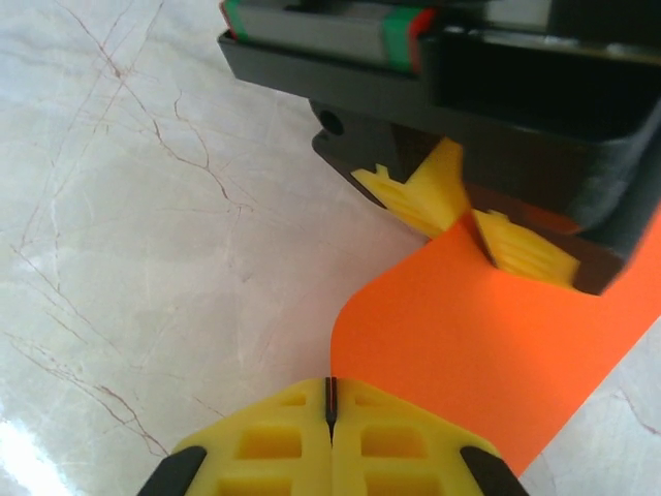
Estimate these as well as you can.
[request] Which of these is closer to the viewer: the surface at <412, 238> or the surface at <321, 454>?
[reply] the surface at <321, 454>
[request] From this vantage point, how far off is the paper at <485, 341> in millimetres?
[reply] 134 mm
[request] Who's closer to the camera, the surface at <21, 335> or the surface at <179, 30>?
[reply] the surface at <21, 335>
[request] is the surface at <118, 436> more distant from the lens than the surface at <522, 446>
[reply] no
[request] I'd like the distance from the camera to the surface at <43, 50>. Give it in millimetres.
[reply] 123 mm
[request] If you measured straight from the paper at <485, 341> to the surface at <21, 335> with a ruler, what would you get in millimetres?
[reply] 138 mm
